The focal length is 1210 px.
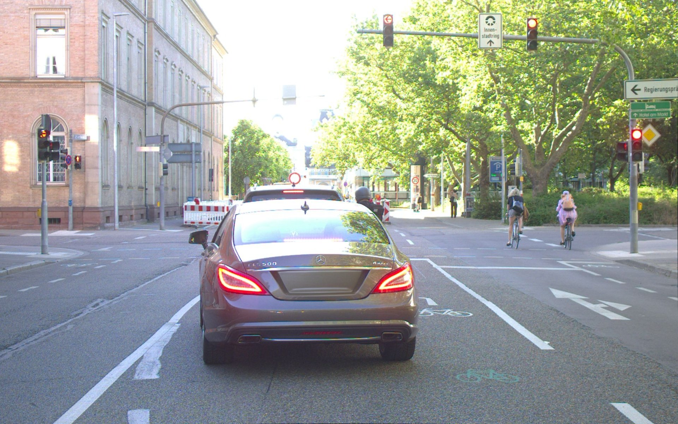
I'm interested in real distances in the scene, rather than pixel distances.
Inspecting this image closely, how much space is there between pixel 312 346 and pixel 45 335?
473 cm

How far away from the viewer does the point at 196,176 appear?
73.8 m

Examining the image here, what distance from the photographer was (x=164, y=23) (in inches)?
2395

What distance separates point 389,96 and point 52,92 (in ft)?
106

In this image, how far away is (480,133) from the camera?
6904 cm

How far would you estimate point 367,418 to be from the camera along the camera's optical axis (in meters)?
8.16

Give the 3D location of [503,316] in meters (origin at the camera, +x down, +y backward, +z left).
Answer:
(1.33, -15.01, -2.07)

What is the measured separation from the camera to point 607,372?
10.4 m

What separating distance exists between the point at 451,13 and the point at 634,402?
4488cm

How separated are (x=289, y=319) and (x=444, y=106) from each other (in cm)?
6171

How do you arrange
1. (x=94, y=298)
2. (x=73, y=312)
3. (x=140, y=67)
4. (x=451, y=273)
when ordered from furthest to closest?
(x=140, y=67) → (x=451, y=273) → (x=94, y=298) → (x=73, y=312)

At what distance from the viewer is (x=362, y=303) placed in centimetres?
968

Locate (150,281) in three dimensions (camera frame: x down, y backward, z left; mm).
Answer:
(1265, -20770, 3199)

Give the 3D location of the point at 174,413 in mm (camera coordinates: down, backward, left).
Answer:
(1423, -8425, 1127)

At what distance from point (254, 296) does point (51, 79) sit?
4045 centimetres

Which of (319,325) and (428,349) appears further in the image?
(428,349)

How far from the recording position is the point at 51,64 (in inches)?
1916

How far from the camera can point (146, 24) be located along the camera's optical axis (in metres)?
57.4

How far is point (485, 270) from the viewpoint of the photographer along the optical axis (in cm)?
2388

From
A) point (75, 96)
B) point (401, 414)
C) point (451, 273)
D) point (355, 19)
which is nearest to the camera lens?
point (401, 414)

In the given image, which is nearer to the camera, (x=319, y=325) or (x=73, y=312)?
(x=319, y=325)

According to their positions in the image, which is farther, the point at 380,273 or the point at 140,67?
the point at 140,67

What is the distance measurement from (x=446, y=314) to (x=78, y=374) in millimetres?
5863
